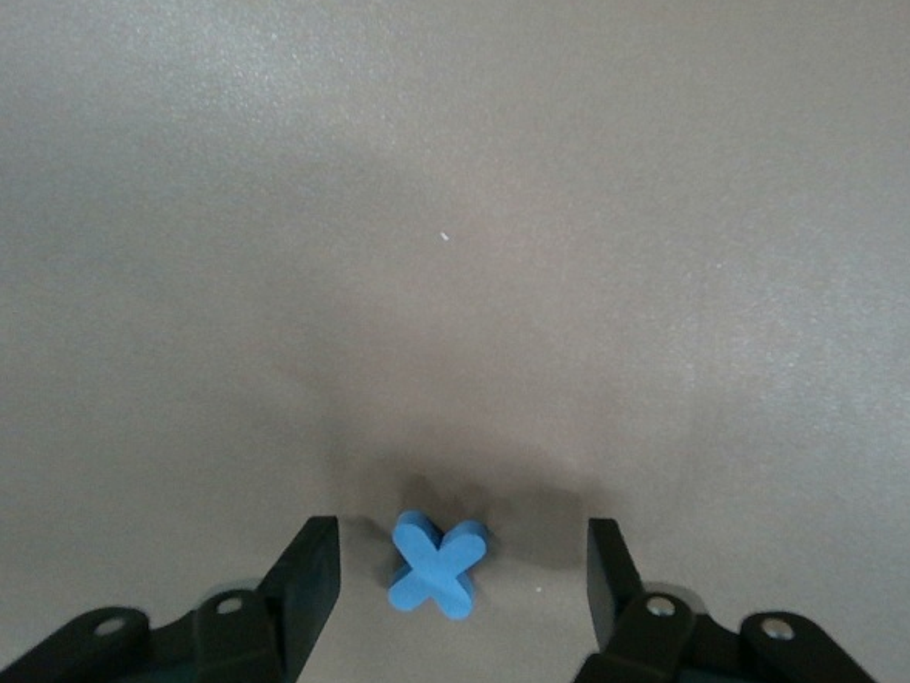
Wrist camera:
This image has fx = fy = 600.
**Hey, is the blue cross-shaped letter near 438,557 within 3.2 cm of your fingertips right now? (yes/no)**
Yes.

